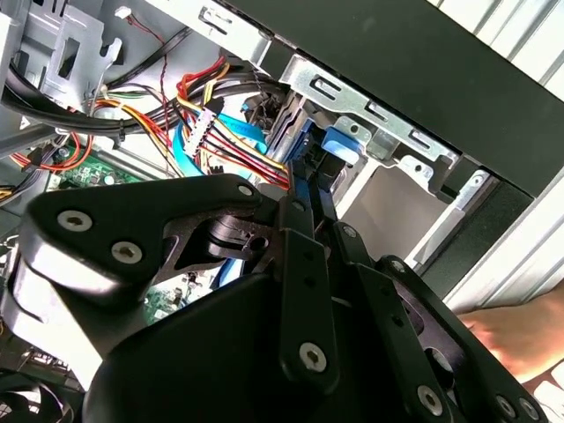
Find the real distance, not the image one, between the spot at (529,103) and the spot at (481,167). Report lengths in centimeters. 2.9 cm or so.
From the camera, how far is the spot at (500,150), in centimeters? About 14.2 cm.
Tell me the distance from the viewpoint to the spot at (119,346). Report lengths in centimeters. 6.1 cm, roughly.
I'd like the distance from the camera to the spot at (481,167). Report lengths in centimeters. Approximately 14.8 cm.
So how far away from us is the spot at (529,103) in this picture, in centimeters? Roughly 13.4 cm.
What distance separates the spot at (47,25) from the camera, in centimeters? The camera is 25.8 cm from the spot at (47,25).
